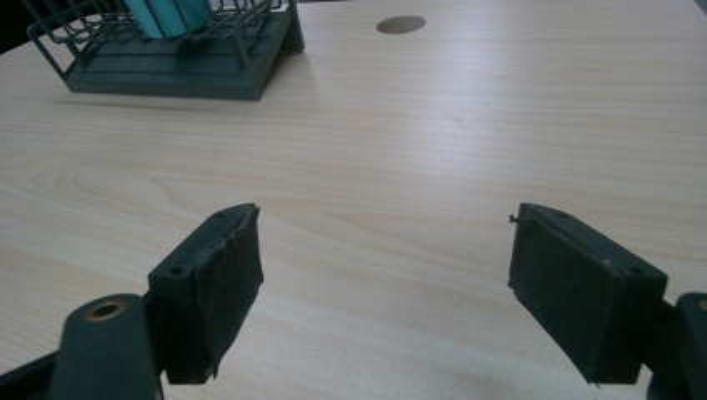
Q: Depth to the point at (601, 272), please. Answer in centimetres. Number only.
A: 6.7
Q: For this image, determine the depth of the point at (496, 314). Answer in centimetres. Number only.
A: 14.7
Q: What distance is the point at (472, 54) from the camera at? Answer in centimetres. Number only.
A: 30.5
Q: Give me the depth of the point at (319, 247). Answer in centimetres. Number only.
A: 18.4
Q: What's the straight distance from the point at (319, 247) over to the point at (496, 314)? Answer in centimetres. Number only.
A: 8.7
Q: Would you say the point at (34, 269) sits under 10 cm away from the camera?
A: No.
